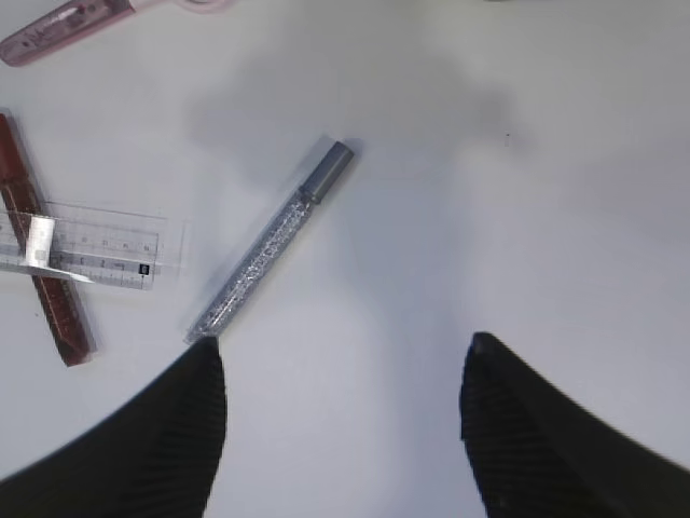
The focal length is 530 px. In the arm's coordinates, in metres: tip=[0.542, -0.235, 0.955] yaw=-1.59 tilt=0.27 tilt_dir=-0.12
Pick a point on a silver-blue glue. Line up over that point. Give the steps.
Silver-blue glue: pixel (271, 243)
Spot straight below the gripper: (327, 240)
Error right in the picture ~ -0.029 m
Error up in the picture ~ 0.000 m
Picture right, in the arm's axes = (cos(yaw), sin(yaw)) = (cos(-1.59), sin(-1.59)) = (-0.019, -1.000)
Picture up, in the arm's axes = (-sin(yaw), cos(yaw)) = (1.000, -0.019)
Move = error right * picture right + error up * picture up = -0.029 * (-0.019, -1.000) + 0.000 * (1.000, -0.019) = (0.001, 0.029) m
New position = tip + move = (0.542, -0.235) + (0.001, 0.029) = (0.543, -0.206) m
Length of the move = sqrt(0.001**2 + 0.029**2) = 0.029 m
Lined up to begin with (within 0.02 m)? 0.029 >= 0.02, so no
